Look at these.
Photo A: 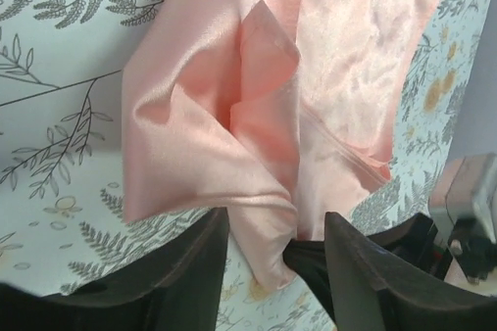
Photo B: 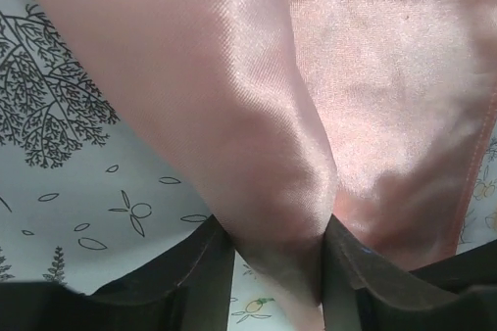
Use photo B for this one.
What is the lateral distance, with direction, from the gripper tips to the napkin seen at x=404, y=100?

The side-to-side move that centers the gripper on the napkin seen at x=404, y=100 is 54mm right.

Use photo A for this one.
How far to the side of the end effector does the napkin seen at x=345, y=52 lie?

The arm's lateral step to align the jaws with the napkin seen at x=345, y=52 is 49mm right.

